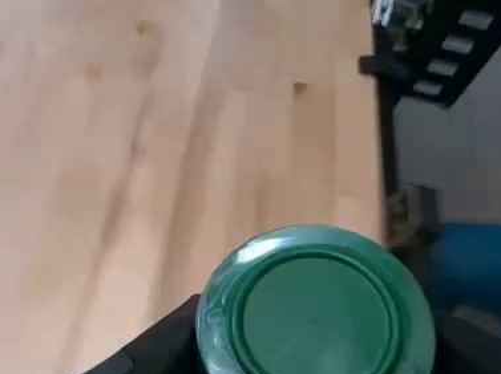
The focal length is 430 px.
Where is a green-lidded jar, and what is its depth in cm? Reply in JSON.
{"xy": [316, 329], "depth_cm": 8.1}
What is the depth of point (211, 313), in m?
0.085
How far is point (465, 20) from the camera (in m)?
0.616
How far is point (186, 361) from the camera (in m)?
0.078
